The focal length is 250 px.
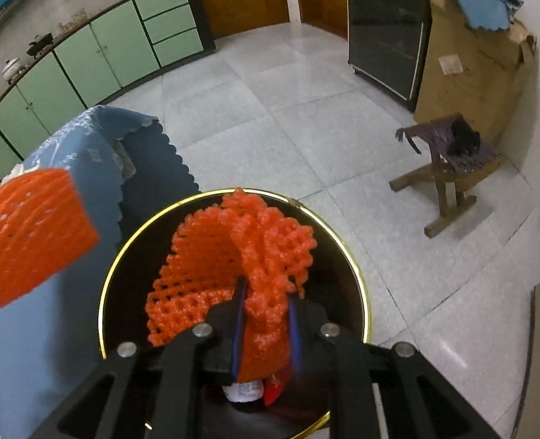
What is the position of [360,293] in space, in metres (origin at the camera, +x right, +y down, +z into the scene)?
(0.062, 0.051, 0.155)

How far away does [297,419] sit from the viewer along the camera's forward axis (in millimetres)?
139

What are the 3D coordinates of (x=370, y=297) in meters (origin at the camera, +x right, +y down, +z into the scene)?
(0.264, 0.203, 0.581)

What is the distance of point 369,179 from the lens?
78.0cm

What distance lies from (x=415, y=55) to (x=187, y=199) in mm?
1053

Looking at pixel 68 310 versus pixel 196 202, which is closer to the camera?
pixel 68 310

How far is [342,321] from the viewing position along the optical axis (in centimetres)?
17.5

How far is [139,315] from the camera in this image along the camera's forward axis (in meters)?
0.22

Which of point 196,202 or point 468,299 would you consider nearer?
point 196,202

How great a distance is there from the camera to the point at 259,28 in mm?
1946

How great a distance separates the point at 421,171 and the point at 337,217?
1.195ft

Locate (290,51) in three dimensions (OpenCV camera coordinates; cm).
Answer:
(14.9, -120.6, 146.0)

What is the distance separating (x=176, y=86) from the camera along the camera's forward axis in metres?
1.41

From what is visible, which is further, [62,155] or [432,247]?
[432,247]

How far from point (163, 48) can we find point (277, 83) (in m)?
1.07

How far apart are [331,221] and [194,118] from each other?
2.858ft

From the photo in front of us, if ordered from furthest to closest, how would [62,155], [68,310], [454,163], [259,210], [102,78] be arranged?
[102,78] → [454,163] → [62,155] → [68,310] → [259,210]

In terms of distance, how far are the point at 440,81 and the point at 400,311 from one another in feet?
2.77

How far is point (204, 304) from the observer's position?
0.498 feet

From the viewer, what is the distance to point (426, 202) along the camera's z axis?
0.70 metres

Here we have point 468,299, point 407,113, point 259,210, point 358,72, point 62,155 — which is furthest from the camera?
point 358,72

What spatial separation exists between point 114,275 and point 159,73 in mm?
2001

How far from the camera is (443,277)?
56.5cm
